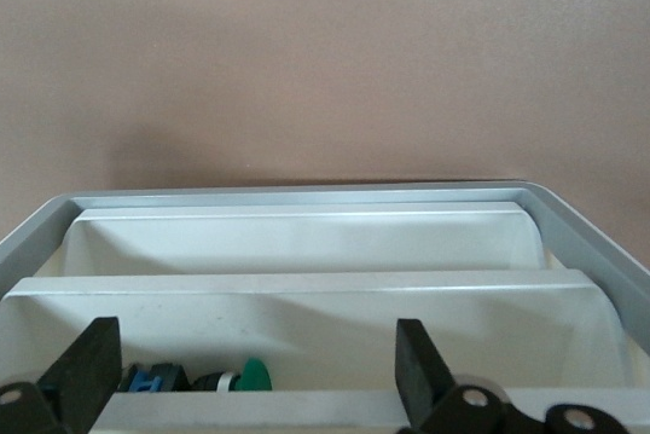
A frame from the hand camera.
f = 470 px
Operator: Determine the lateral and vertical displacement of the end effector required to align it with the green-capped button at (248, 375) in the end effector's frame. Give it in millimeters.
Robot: 7 left; 33 down
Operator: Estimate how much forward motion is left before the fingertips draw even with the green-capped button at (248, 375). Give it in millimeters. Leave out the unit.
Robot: 40
